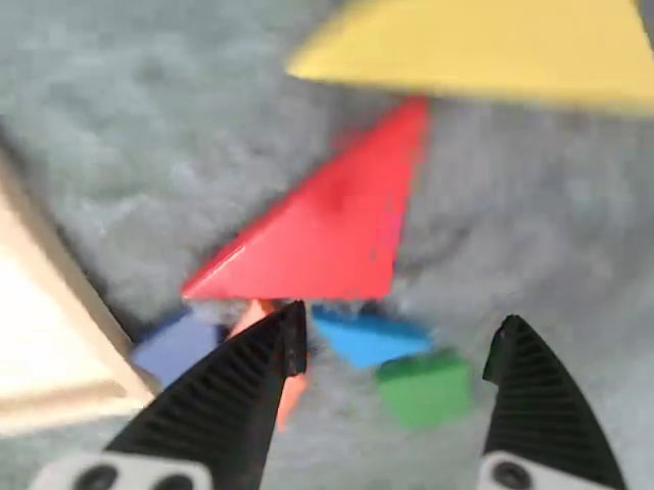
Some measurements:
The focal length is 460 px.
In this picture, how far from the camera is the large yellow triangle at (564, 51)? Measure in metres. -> 0.109m
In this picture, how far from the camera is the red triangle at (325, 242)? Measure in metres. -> 0.147m
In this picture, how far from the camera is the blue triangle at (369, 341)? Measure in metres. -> 0.170m
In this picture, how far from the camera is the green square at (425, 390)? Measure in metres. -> 0.189m
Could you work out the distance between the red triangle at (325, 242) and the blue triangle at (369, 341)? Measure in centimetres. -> 4.6cm
